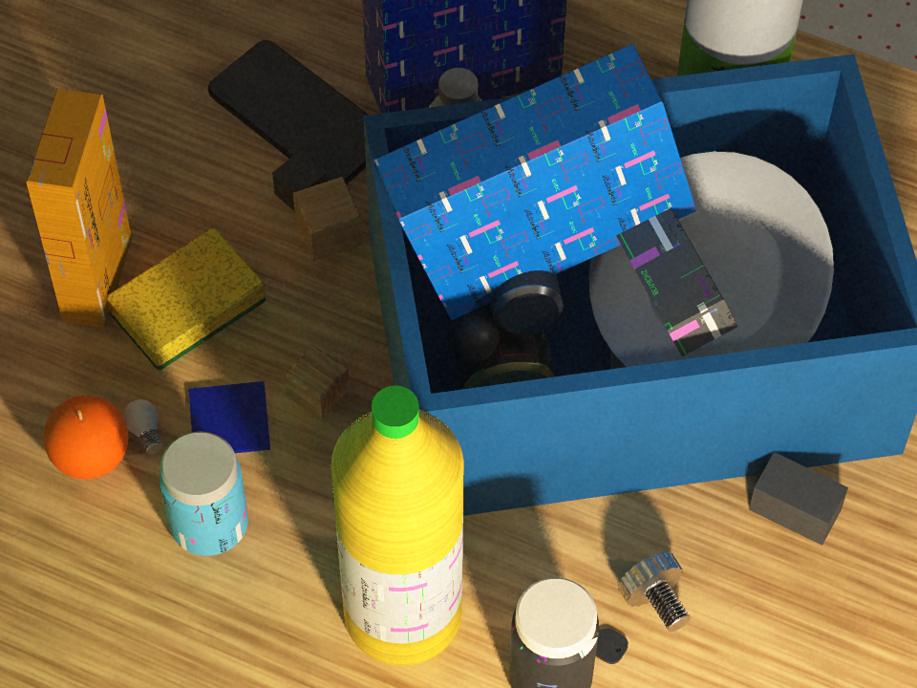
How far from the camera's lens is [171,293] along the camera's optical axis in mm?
1915

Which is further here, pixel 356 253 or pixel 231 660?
pixel 356 253

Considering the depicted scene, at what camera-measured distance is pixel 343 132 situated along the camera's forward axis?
6.628 feet

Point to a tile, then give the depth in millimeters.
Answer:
(232, 415), 1886 millimeters

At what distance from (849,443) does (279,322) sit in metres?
0.459

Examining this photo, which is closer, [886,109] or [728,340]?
[728,340]

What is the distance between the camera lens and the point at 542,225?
175.1 centimetres

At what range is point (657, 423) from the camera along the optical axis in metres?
1.769

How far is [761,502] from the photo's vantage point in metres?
1.831

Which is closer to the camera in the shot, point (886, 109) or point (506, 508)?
point (506, 508)

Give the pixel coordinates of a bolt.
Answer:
(656, 589)

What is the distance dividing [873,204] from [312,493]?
47.7 cm

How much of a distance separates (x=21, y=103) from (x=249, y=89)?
193 millimetres

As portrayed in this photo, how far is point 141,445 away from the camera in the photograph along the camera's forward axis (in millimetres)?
1877

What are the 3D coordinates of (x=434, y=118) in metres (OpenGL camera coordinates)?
(-0.018, 0.170, -1.828)

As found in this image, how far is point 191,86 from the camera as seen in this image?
2054 millimetres

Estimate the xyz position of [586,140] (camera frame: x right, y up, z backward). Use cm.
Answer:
(8.9, 14.1, -168.3)

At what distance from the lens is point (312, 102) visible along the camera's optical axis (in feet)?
6.679

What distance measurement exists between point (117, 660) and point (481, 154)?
462 mm
